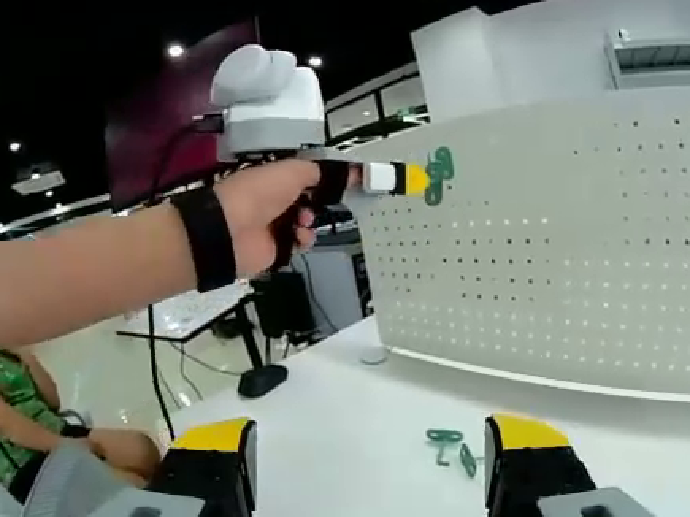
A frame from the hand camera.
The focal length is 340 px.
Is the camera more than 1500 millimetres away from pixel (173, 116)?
Nope.
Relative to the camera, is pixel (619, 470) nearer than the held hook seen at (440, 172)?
Yep.
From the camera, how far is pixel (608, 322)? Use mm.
304 millimetres.
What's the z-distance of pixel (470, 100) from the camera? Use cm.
240.5 centimetres.
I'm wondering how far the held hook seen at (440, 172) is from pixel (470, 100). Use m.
2.463 metres.
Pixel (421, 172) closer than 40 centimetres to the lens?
Yep.
